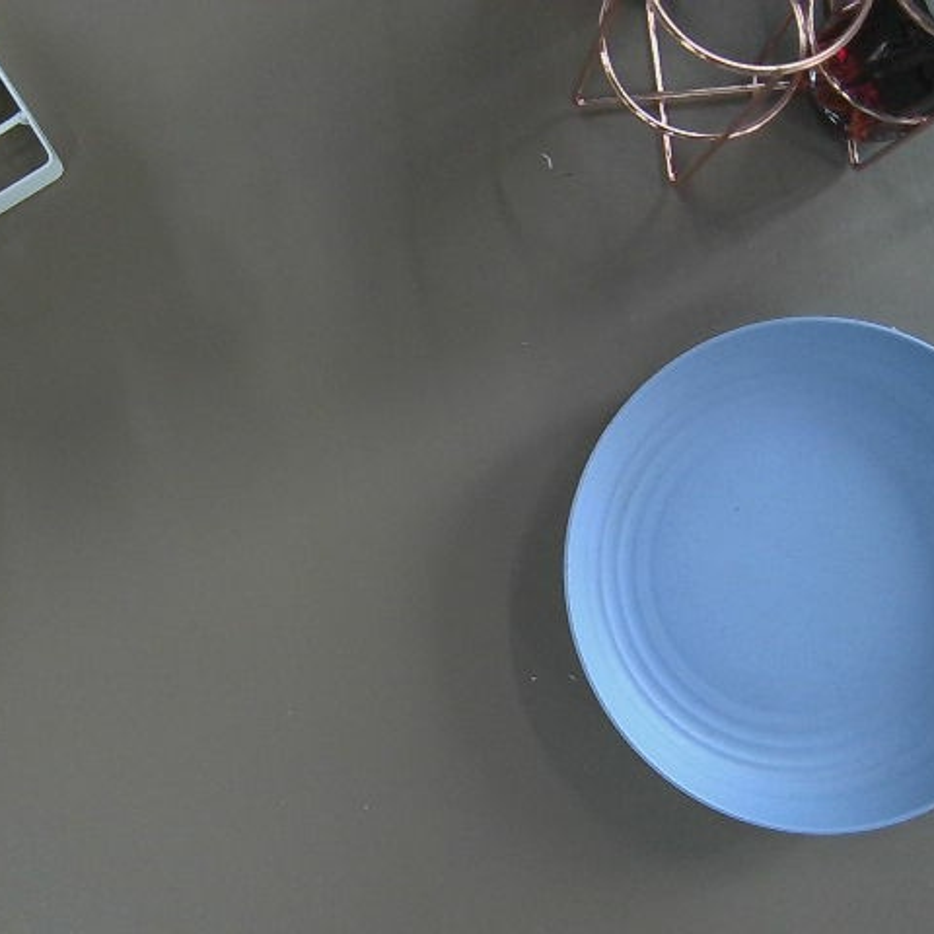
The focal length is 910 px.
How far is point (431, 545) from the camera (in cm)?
41.7
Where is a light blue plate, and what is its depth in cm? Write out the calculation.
Position in the image: (812, 574)
Opposite edges: (798, 318), (798, 831)
Size in pixels = 831 − 318 = 513 px
Actual size ≈ 22.8 cm
Distance = focal length × actual size ÷ size in pixels = 910 × 22.8 ÷ 513 = 40.4 cm
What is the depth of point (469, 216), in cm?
42.3
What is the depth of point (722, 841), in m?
0.42
